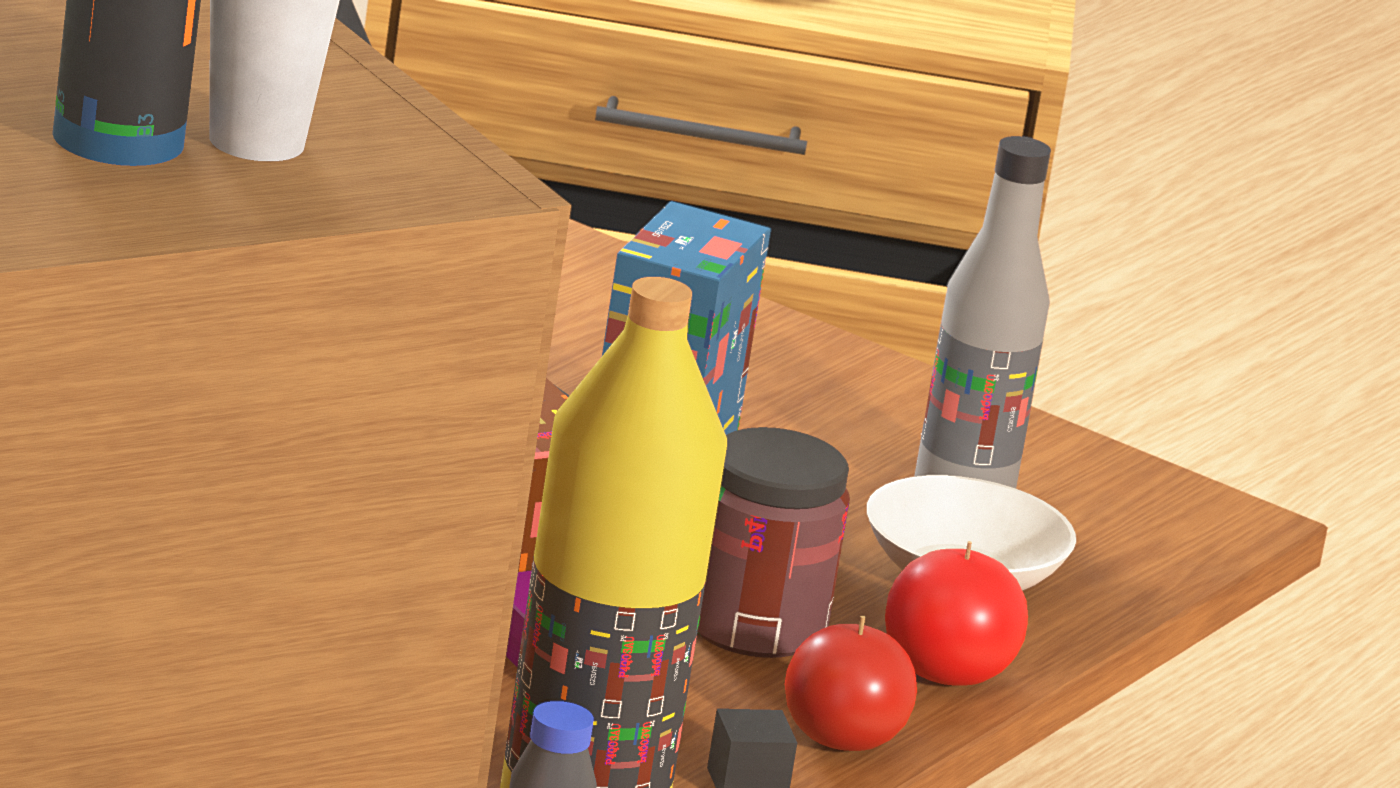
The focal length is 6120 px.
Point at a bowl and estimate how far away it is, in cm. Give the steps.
Position in the image: (973, 516)
Edge pixels: (867, 513), (1073, 545)
Span in pixels = sqrt((1073 - 867)^2 + (545 - 513)^2) = 208 px
Real span: about 11.9 cm
Depth = focal length * real span / span in pixels = 6120 * 11.9 / 208 = 350.1 cm
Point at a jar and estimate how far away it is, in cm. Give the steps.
Position in the image: (774, 542)
Edge pixels: (760, 656), (793, 430)
Span in pixels = sqrt((793 - 760)^2 + (656 - 430)^2) = 228 px
Real span: about 12.7 cm
Depth = focal length * real span / span in pixels = 6120 * 12.7 / 228 = 340.9 cm
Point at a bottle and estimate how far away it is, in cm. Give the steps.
Position in the image: (624, 547)
Edge pixels: (591, 762), (663, 278)
Span in pixels = sqrt((663 - 591)^2 + (762 - 278)^2) = 489 px
Real span: about 25.4 cm
Depth = focal length * real span / span in pixels = 6120 * 25.4 / 489 = 317.9 cm
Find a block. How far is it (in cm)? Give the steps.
Position in the image: (751, 749)
Edge pixels: (710, 747), (795, 749)
Span in pixels = sqrt((795 - 710)^2 + (749 - 747)^2) = 85 px
Real span: about 4.7 cm
Depth = focal length * real span / span in pixels = 6120 * 4.7 / 85 = 338.4 cm
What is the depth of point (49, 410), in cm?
279.7
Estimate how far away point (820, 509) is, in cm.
335.5
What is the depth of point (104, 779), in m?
2.908
